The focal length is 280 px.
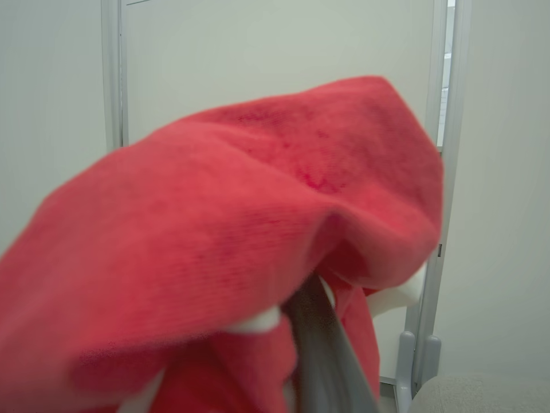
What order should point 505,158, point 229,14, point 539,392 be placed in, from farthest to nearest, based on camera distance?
point 229,14, point 505,158, point 539,392

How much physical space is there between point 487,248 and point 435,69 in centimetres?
47.7

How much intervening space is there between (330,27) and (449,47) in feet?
1.004

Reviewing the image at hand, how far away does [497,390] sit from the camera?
0.432 metres

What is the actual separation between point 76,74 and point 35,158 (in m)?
0.286

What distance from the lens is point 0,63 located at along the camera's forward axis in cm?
77.1

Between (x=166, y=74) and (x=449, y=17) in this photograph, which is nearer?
(x=449, y=17)

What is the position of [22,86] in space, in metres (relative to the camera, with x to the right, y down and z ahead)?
(-0.756, -0.358, 0.775)

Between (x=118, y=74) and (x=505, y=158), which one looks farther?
(x=118, y=74)

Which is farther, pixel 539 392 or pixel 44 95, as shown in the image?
pixel 44 95

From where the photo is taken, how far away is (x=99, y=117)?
2.531ft

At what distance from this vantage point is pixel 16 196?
0.826 m

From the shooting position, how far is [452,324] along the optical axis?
76.7 cm

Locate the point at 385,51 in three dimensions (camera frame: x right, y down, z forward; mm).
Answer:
(292, -408, 743)

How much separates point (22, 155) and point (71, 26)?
41.4 centimetres

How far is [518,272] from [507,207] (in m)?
0.166

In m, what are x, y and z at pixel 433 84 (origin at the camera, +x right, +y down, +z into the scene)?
(0.408, -0.313, 0.728)

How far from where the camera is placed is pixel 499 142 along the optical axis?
2.297 feet

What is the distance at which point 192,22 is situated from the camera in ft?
2.757

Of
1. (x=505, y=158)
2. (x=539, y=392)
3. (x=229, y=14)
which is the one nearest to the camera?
(x=539, y=392)

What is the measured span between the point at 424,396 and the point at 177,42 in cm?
108.6

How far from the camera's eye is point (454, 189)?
2.424ft

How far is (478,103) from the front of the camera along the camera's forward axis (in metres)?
0.705
